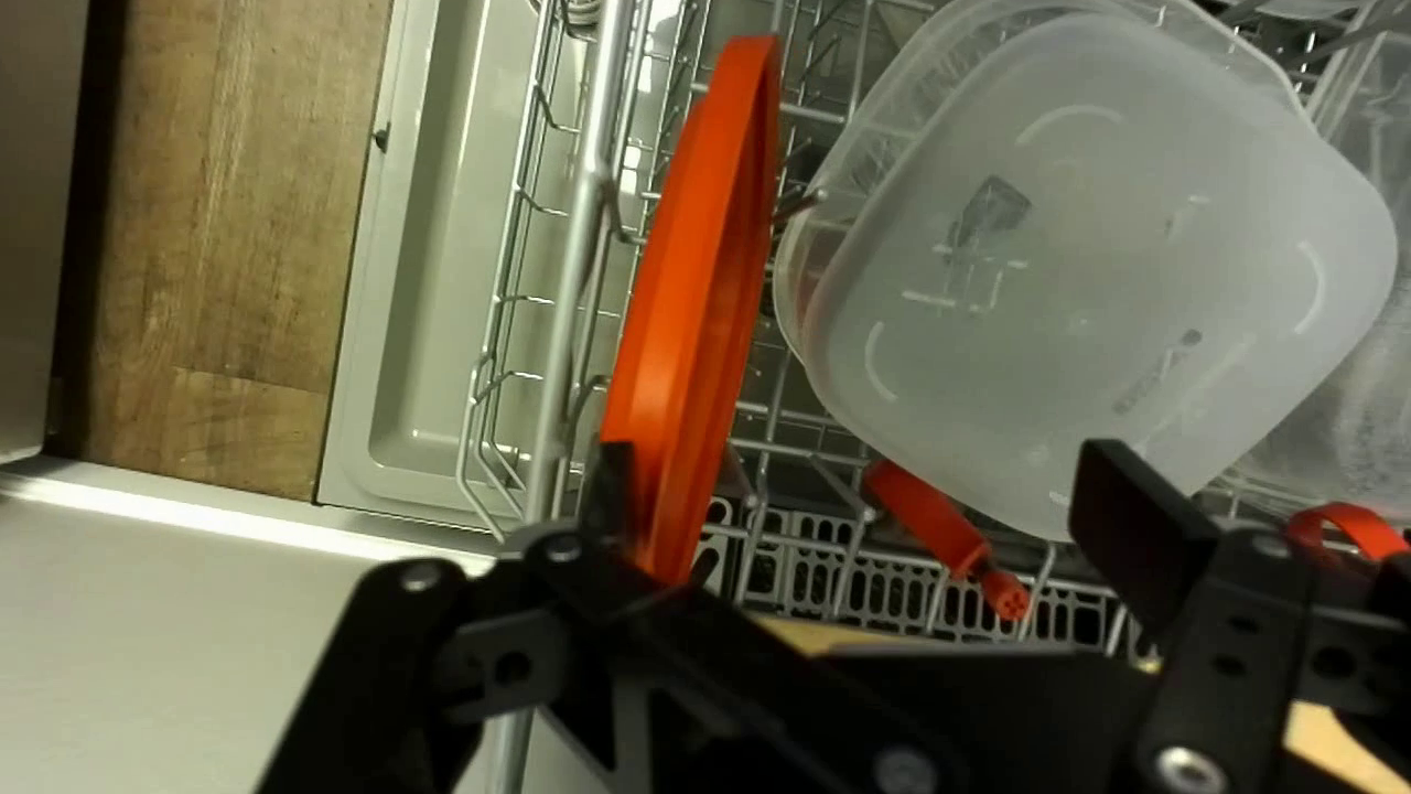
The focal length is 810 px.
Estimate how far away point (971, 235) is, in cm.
23.1
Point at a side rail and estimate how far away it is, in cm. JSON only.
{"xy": [580, 264], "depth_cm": 17.2}
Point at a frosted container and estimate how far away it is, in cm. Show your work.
Position in the image: (1102, 255)
Endpoints: (919, 477), (1243, 46)
Span in the image = √((1243 − 919)² + (477 − 46)²) = 539 px
Real span ≈ 16.4 cm
Depth = focal length × real span / span in the image = 810 × 16.4 / 539 = 24.6 cm
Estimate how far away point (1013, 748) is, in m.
0.082
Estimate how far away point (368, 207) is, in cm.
63.1
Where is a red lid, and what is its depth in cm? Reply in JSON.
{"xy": [695, 319], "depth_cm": 18.6}
